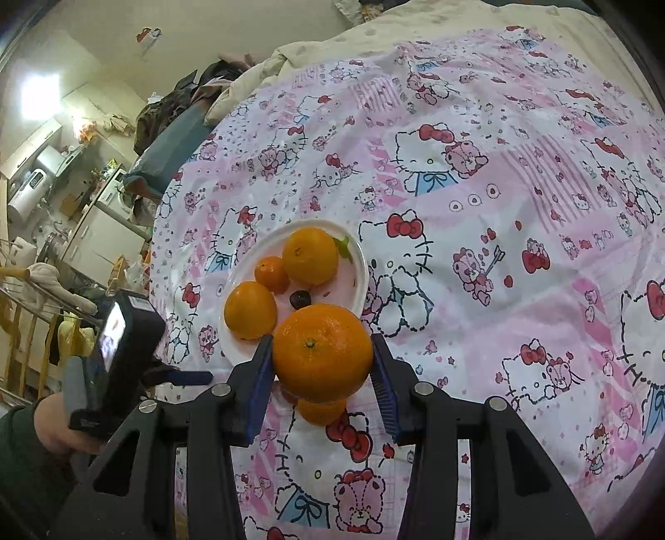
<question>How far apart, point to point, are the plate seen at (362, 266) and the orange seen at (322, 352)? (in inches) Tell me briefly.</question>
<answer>Looks like 6.4 inches.</answer>
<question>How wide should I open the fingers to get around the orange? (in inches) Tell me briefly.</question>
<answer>Best guess: 1.6 inches.</answer>
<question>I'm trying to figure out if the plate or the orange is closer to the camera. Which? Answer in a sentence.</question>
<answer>That would be the orange.</answer>
